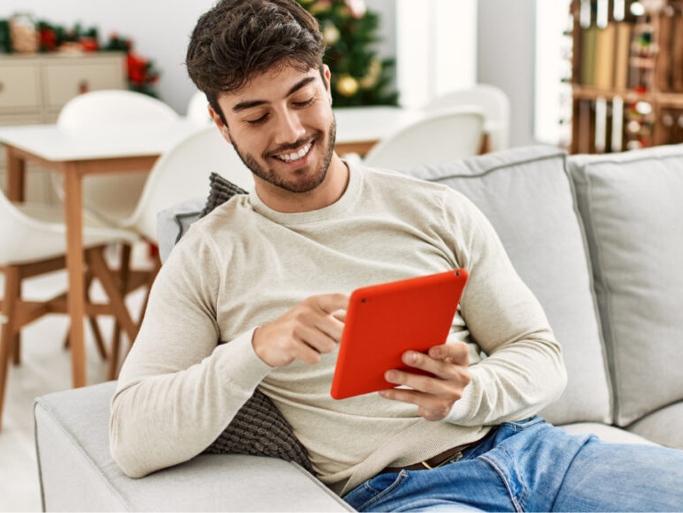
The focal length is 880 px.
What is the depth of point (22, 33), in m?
4.87
